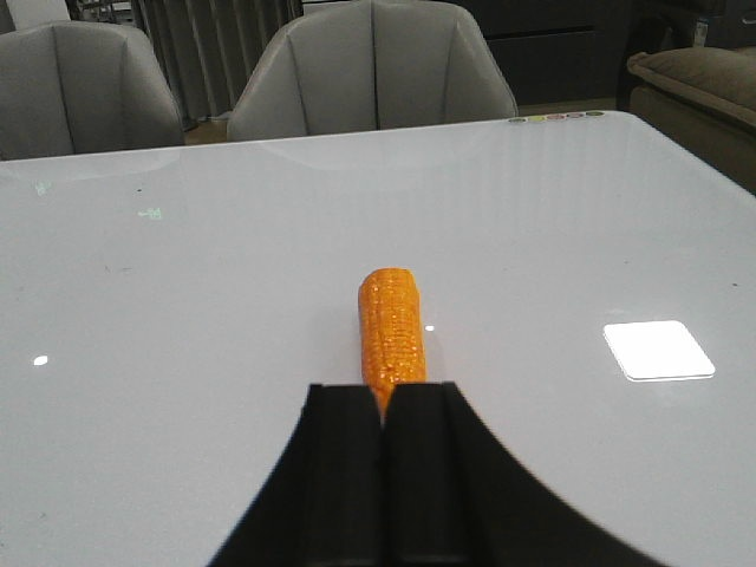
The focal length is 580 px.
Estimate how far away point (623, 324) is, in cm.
41.6
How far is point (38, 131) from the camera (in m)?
1.132
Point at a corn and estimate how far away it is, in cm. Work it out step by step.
Position in the image: (392, 330)
Endpoints: (362, 344), (422, 338)
Size in pixels = sqrt((422 - 362)^2 + (344 - 338)^2) = 60 px
Physical size: about 3.8 cm
Depth = focal length * physical size / size in pixels = 580 * 3.8 / 60 = 36.7 cm
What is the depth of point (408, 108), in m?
1.004
